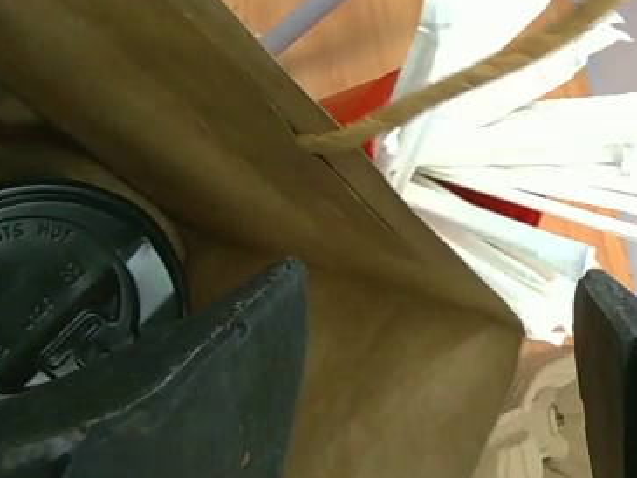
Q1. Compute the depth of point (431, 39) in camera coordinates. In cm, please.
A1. 28.1 centimetres or so.

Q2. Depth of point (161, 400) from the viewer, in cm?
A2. I'd estimate 8.7 centimetres.

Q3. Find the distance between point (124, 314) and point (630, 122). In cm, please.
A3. Just about 21.9 centimetres.

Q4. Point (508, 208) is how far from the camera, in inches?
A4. Somewhere near 14.1 inches.

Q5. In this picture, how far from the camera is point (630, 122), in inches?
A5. Depth: 12.3 inches.

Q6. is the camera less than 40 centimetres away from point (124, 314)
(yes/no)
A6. yes

